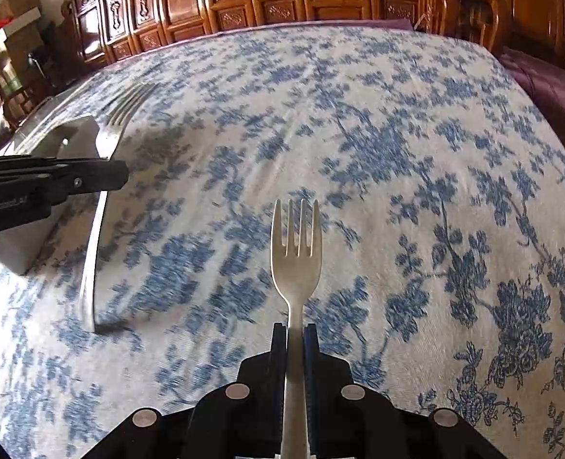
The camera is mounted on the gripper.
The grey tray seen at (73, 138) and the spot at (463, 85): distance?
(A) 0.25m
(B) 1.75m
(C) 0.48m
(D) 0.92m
C
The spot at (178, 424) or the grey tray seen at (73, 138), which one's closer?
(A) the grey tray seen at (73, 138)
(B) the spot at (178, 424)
B
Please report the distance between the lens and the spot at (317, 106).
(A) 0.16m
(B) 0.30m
B
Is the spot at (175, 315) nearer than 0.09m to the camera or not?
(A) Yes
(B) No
B
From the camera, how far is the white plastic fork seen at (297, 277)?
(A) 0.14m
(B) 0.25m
A
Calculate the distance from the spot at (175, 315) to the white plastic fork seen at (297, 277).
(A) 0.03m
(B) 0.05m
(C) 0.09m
C
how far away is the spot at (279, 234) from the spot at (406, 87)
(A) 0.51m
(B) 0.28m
B
